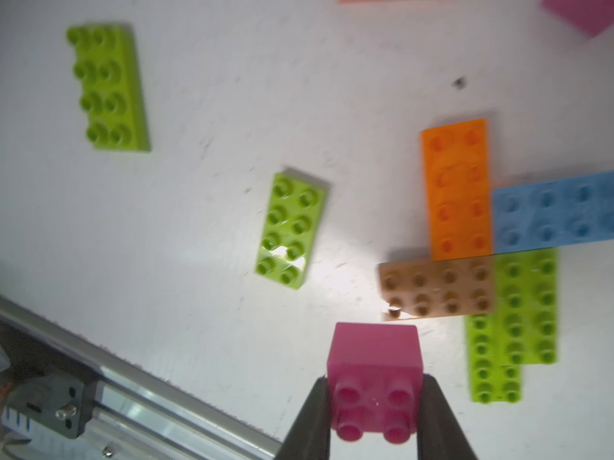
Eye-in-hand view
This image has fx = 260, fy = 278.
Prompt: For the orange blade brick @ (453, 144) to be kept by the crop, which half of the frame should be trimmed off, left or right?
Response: Left.

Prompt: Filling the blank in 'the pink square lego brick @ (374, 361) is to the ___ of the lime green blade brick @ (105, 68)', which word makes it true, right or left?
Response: Right.

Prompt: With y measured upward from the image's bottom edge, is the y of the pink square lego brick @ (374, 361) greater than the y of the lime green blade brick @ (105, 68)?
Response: No.

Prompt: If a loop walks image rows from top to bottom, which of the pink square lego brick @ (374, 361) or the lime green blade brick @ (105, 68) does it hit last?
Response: The pink square lego brick.

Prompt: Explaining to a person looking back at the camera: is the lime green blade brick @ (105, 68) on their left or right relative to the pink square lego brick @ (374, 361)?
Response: Right.

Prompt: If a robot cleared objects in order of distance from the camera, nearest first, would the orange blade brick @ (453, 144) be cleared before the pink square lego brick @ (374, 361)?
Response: No.

